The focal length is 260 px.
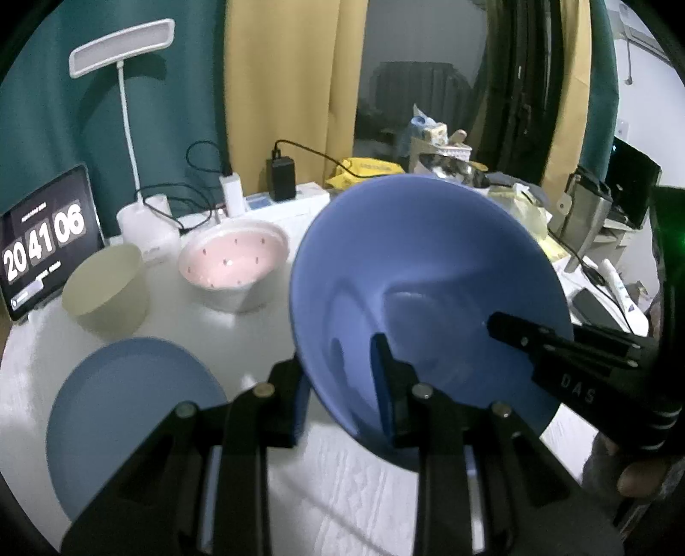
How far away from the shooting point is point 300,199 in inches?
16.14

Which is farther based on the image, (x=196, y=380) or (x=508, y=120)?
(x=508, y=120)

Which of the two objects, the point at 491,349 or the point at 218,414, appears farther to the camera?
the point at 491,349

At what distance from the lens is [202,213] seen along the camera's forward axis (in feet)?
1.35

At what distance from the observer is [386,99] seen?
68.5 cm

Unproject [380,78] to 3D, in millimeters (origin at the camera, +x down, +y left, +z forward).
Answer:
(-608, -122, 637)

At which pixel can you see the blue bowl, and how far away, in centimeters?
(427, 290), 19.3 centimeters

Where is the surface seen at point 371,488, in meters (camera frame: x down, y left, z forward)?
(0.147, -0.021, 0.137)

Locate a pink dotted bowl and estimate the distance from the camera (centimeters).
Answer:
(233, 264), 30.2 centimeters

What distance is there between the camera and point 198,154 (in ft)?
1.19

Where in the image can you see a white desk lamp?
[123, 48]

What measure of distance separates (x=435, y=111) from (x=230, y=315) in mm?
1071

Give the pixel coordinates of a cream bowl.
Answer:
(107, 290)

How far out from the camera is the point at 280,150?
35.9cm

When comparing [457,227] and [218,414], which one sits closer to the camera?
[218,414]

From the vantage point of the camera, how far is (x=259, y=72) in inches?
11.28

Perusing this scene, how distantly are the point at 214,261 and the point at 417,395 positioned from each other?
0.28 m

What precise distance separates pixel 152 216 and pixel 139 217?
0.070 ft

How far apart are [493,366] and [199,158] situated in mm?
483

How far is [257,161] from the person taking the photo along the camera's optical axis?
394 millimetres

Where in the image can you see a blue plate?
[128,418]

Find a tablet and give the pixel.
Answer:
(47,239)

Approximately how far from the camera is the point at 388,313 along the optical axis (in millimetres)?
186
